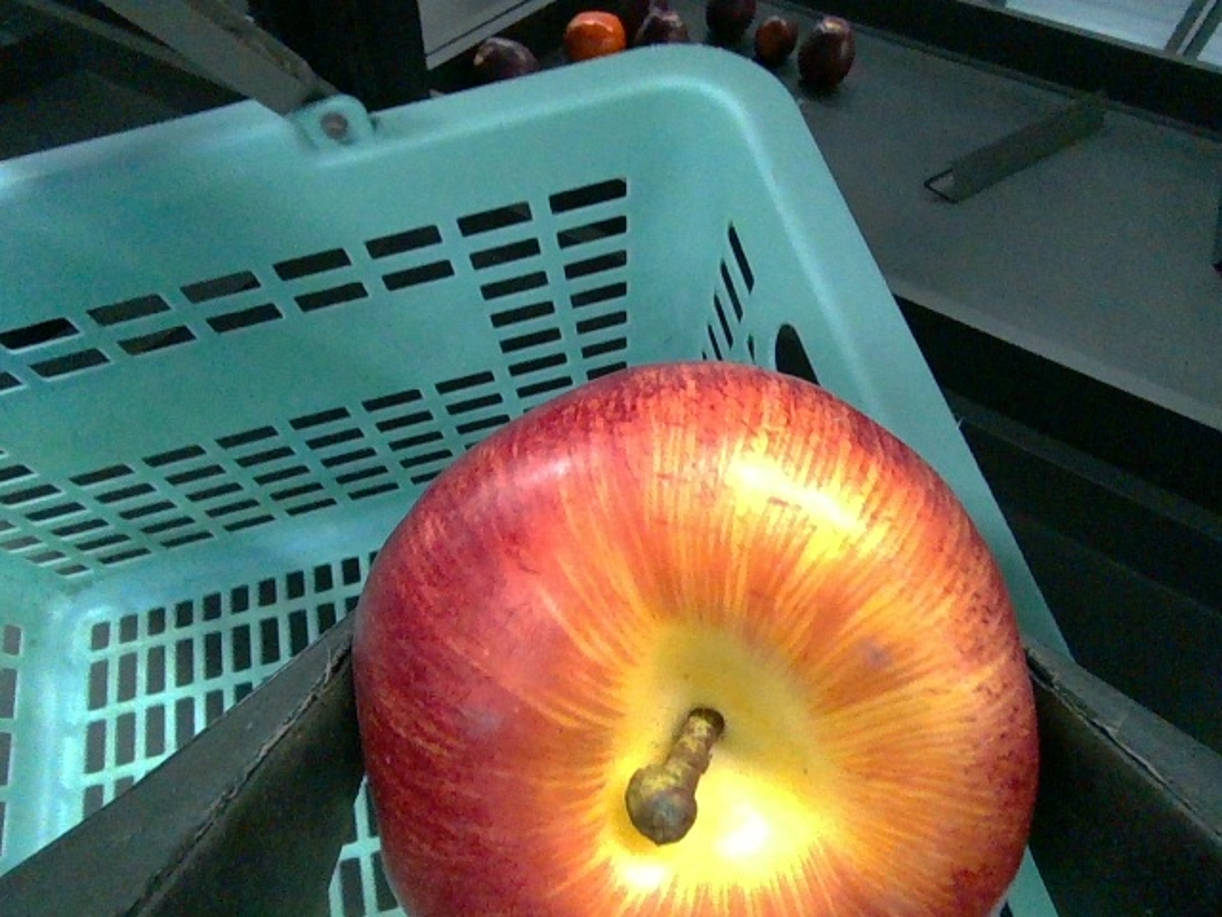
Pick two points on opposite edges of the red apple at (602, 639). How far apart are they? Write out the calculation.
Physical size ≈ 6.7 cm
Opposite edges: (358, 639), (1018, 639)
Apparent size = 1018 - 358 = 660 px
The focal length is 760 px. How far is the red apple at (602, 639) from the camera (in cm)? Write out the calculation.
Distance from the camera = focal length * physical size / apparent size = 760 * 6.7 / 660 = 7.7 cm
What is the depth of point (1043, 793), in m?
0.083
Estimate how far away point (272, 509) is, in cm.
33.6
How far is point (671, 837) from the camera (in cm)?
6.6
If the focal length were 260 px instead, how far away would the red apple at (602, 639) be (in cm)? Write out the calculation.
Distance from the camera = focal length * physical size / apparent size = 260 * 6.7 / 660 = 2.6 cm
